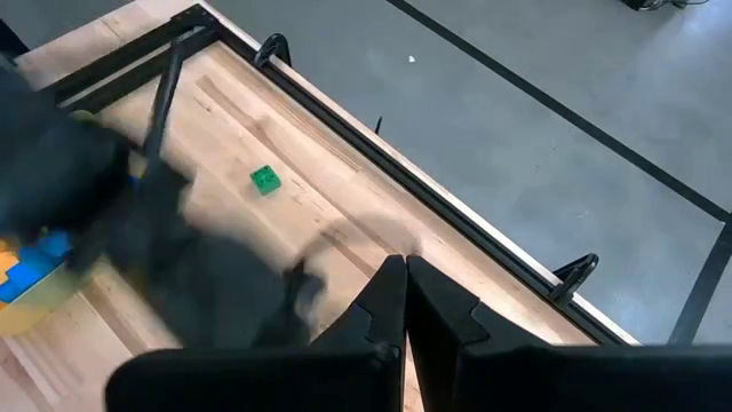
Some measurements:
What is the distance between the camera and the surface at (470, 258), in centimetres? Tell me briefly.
Around 53.6 cm.
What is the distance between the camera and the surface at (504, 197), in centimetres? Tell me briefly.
Around 162.5 cm.
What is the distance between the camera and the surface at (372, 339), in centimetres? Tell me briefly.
Around 6.1 cm.
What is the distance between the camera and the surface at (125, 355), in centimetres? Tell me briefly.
Around 44.5 cm.
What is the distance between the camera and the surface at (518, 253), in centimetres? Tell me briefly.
Around 53.7 cm.
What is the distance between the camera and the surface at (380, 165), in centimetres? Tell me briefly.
Around 58.5 cm.
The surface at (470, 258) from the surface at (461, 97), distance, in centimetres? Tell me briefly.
Around 150.9 cm.
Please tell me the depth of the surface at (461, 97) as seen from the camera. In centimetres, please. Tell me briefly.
187.3 cm or so.
